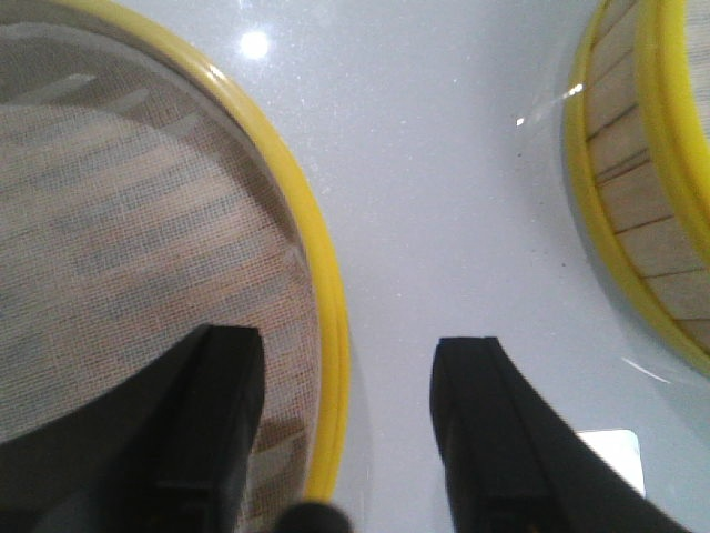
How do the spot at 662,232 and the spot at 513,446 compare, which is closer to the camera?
the spot at 513,446

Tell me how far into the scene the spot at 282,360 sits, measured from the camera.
approx. 6.7 in

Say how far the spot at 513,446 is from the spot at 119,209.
approx. 5.7 in

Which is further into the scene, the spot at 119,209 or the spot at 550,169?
the spot at 550,169

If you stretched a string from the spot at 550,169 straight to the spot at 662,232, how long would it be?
approx. 2.2 in

